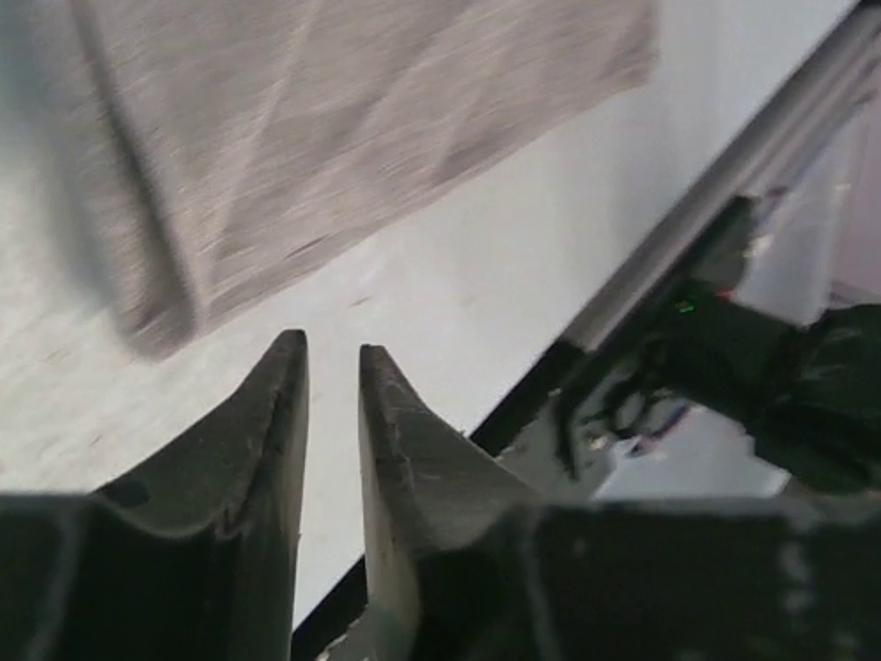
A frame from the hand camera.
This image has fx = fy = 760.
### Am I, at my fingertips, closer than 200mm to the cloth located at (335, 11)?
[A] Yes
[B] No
[A] Yes

